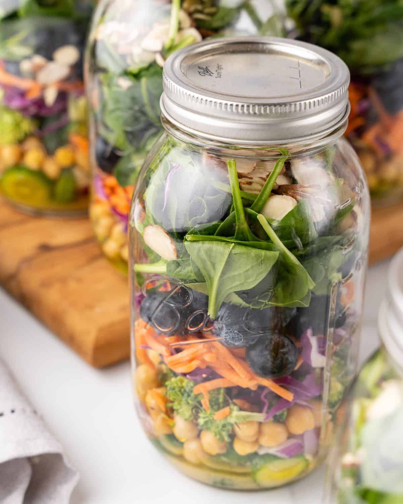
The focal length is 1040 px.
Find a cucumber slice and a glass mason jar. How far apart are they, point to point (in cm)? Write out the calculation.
Cucumber slice: at (279, 471), depth ≈ 44.4 cm
Glass mason jar: at (247, 261), depth ≈ 39.4 cm
Difference across the image ≈ 9.2 cm
Depth difference = 44.4 - 39.4 = 5.0 cm
Distance = √(difference across the image² + depth difference²) = √(9.2² + 5.0²) = 10.5 cm
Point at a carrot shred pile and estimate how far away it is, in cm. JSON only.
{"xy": [204, 359], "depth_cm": 42.0}
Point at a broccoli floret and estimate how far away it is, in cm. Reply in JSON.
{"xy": [226, 422], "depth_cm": 42.7}
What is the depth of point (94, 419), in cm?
49.7
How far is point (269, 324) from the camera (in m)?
0.411
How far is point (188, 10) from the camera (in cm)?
48.5
